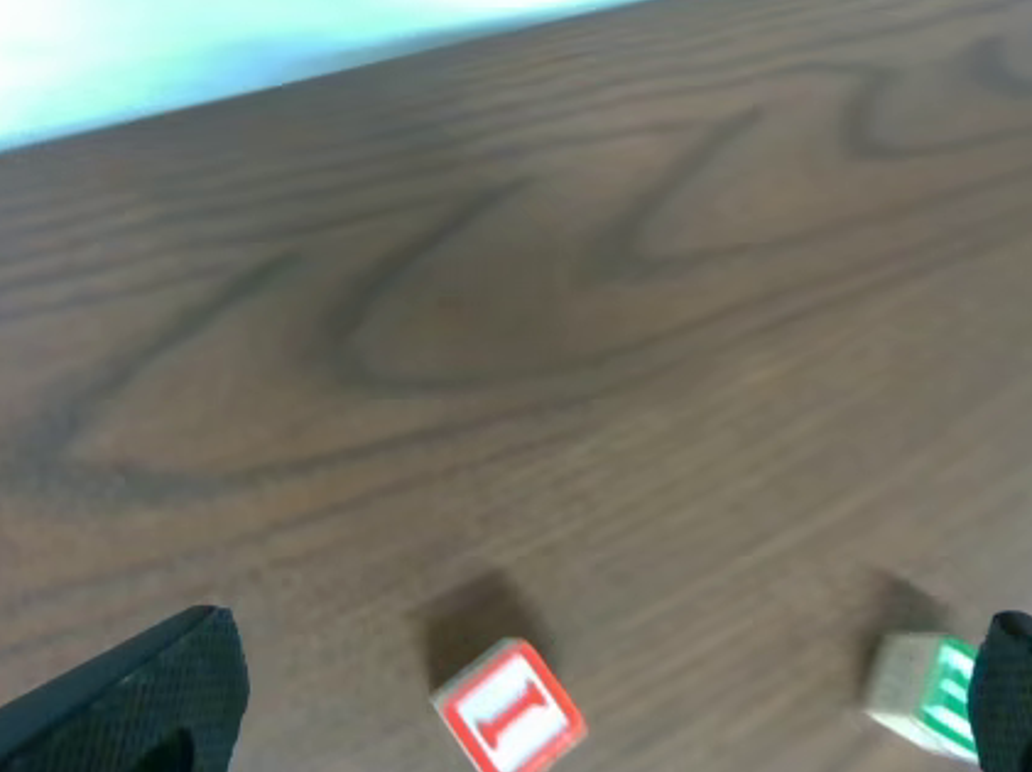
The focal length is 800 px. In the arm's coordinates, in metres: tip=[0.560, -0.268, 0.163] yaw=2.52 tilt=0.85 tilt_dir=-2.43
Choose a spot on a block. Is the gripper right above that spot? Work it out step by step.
Block: pixel (506, 709)
Going straight down, the gripper lands at: (456, 661)
Gap right in the picture ≈ 0.012 m
Gap up in the picture ≈ -0.013 m
Picture right, in the arm's axes = (cos(yaw), sin(yaw)) = (cos(2.52), sin(2.52)) = (-0.813, 0.582)
Picture up, in the arm's axes = (-sin(yaw), cos(yaw)) = (-0.582, -0.813)
Move = gap right * picture right + gap up * picture up = 0.012 * (-0.813, 0.582) + (-0.013) * (-0.582, -0.813) = (-0.002, 0.018) m
Goal = tip + move = (0.560, -0.268) + (-0.002, 0.018) = (0.558, -0.250) m
Distance to move = sqrt((-0.002)^2 + 0.018^2) = 0.018 m
Lined up (within 0.02 m)? 0.018 < 0.02, so yes
